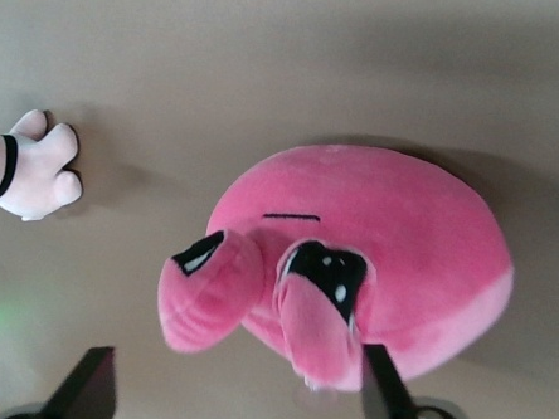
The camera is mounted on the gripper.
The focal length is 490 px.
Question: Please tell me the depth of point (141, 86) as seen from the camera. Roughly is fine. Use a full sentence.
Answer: Along the camera's viewing axis, point (141, 86) is 47 cm out.

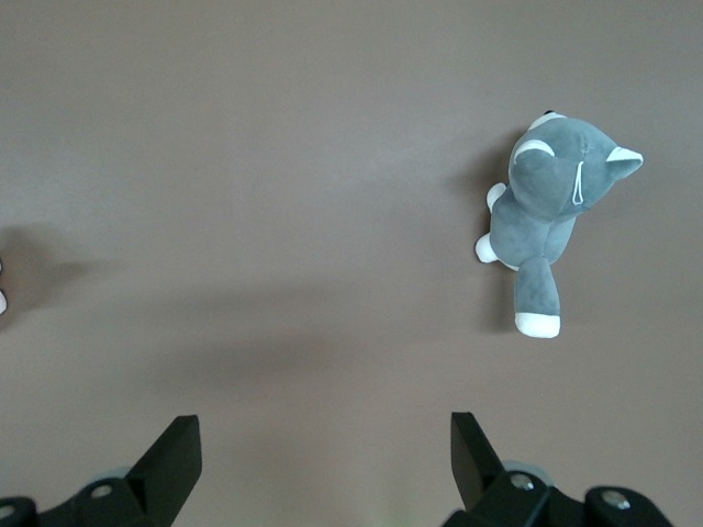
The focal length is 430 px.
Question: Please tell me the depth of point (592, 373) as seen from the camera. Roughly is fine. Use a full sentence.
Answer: Along the camera's viewing axis, point (592, 373) is 64 cm out.

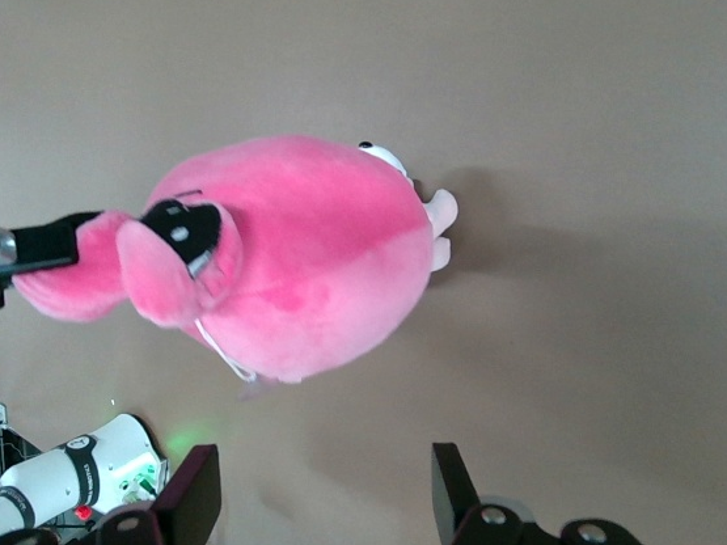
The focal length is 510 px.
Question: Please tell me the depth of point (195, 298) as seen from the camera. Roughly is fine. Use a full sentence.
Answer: Along the camera's viewing axis, point (195, 298) is 28 cm out.

